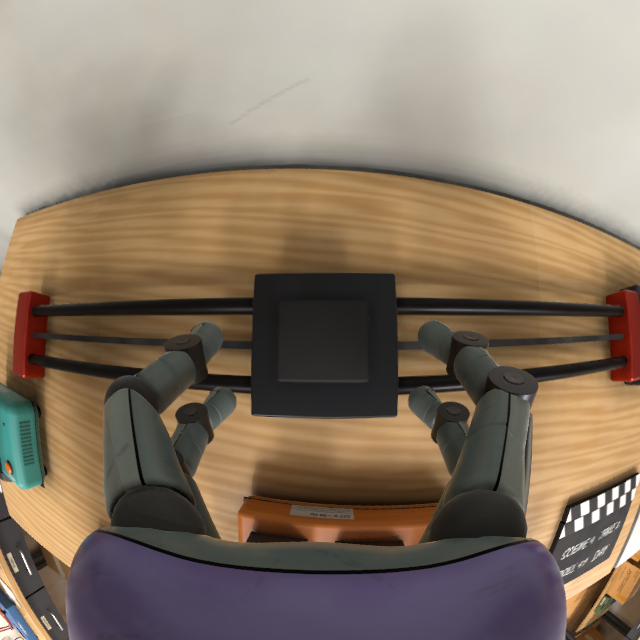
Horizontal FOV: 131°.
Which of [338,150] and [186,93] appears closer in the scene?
[186,93]

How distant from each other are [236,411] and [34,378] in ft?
1.06

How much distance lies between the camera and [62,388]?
23.3 cm

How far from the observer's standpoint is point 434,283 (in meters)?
0.23

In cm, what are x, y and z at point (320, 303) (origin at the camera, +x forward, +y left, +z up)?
(15.2, 0.0, 0.9)

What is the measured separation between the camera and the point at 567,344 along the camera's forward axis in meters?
0.22

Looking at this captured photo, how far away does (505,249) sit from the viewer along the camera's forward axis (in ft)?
0.78

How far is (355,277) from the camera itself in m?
0.19

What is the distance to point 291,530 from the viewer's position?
0.17 meters

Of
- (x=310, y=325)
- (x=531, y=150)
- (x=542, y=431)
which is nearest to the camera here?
(x=310, y=325)

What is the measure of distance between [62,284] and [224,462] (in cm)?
30.5

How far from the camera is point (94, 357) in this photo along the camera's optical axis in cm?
23.7

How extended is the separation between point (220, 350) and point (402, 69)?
0.27 m

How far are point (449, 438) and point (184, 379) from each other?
0.350 feet

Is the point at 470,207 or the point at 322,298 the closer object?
the point at 322,298

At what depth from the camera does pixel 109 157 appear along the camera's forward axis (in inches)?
8.98

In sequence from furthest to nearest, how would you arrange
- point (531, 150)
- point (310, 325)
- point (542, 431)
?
1. point (542, 431)
2. point (531, 150)
3. point (310, 325)

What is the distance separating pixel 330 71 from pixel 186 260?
0.21 m

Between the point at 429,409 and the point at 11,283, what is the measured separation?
23.56 inches

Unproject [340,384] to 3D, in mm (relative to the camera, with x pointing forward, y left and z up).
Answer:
(181, -13, -42)

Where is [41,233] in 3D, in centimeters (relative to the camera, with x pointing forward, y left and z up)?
(27.0, 43.8, 13.6)

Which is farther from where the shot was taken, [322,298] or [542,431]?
[542,431]

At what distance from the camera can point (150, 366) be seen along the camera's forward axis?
8.1cm
